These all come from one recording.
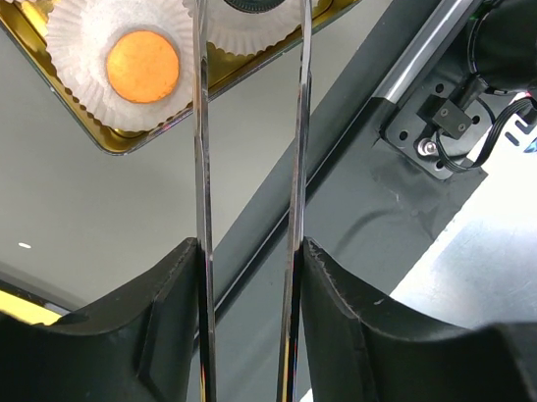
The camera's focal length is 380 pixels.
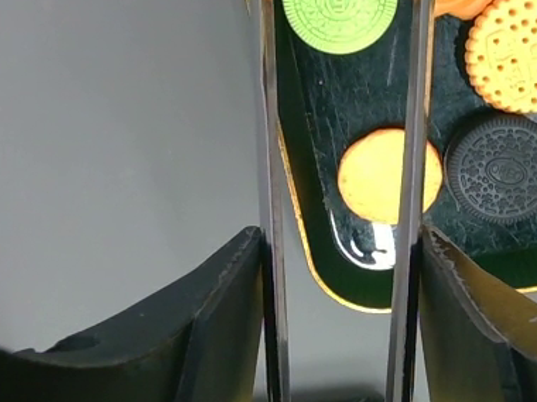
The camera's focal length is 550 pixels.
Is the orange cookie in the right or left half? right
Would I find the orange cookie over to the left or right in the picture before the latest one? left
